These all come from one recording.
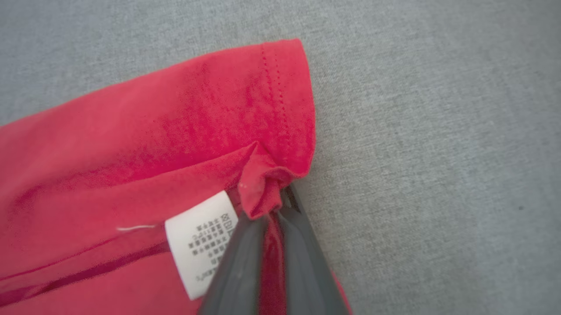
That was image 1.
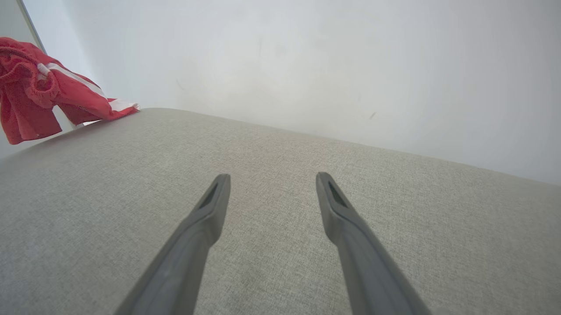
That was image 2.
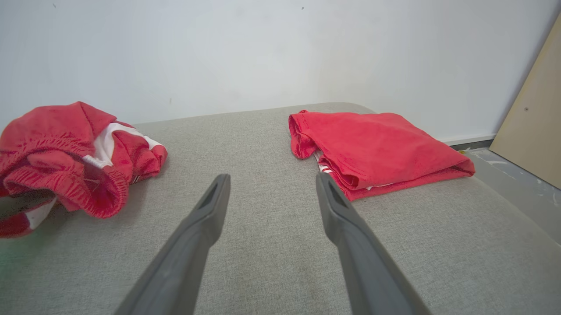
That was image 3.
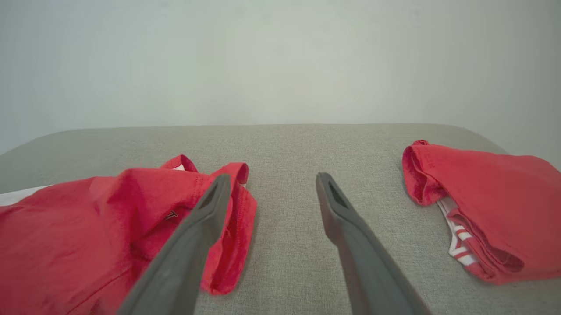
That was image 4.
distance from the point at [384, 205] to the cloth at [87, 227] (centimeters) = 30.3
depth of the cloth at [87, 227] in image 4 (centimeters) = 19.4
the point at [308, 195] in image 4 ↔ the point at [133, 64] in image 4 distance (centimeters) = 61.6
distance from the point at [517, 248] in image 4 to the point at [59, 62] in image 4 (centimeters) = 99.5
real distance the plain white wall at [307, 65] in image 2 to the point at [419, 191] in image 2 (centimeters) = 35.5
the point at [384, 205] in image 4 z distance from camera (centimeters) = 24.1
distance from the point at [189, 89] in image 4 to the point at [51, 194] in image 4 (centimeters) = 44.5
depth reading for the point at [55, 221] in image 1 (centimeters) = 9.1
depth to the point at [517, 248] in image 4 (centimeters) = 16.4
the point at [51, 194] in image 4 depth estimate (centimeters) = 22.4
